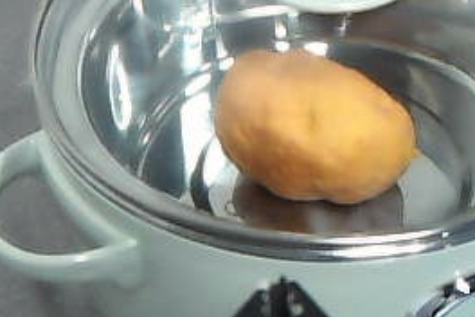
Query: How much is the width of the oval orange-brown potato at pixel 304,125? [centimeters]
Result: 6.3 cm
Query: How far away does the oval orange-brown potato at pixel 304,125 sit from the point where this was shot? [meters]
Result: 0.340 m
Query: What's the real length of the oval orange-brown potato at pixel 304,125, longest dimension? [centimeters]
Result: 8.9 cm
